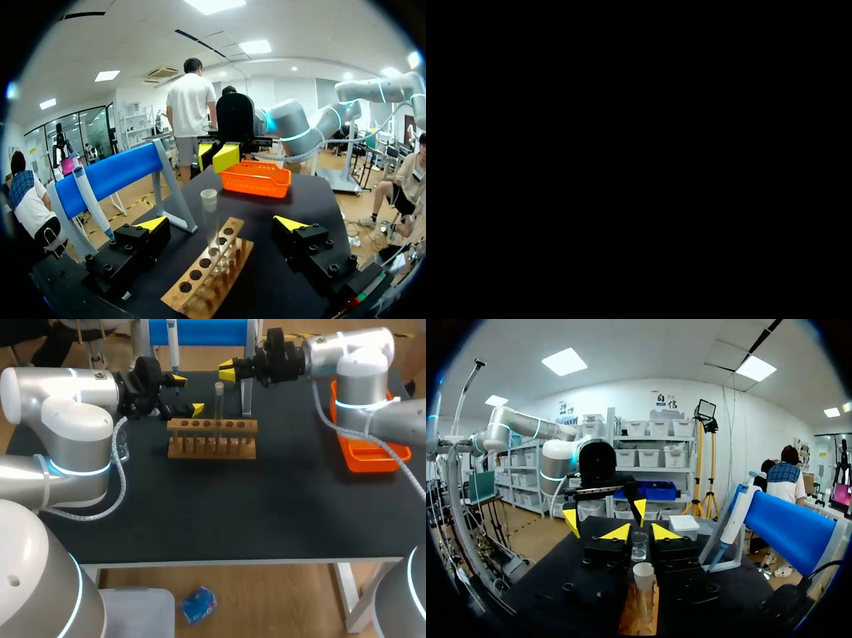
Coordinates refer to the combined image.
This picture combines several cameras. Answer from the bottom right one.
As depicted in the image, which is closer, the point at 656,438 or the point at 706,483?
the point at 656,438

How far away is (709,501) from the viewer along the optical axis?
1.884 m

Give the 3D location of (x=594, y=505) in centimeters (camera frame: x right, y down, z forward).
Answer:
(-72.9, 48.1, 205.0)

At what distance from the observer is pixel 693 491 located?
2015 mm

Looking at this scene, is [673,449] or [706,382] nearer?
[673,449]

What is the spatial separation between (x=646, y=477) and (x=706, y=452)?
43.77 inches

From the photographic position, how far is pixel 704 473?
223.3 cm

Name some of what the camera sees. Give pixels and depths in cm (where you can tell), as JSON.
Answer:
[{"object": "blue stand", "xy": [788, 527]}, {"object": "white box", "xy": [684, 526], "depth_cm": 50.0}, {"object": "glass beaker", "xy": [639, 545]}]

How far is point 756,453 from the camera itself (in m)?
2.131

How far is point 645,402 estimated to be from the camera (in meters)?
2.255

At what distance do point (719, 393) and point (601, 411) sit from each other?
232.0 cm

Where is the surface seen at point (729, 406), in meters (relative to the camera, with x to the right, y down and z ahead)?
(1.703, -1.331, 2.097)

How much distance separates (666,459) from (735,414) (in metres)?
1.832

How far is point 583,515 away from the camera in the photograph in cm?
196.2

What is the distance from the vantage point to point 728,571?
0.938 feet

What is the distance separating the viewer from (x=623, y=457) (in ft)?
6.164

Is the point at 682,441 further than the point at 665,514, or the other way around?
the point at 665,514

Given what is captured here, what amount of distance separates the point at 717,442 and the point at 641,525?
98.76 inches
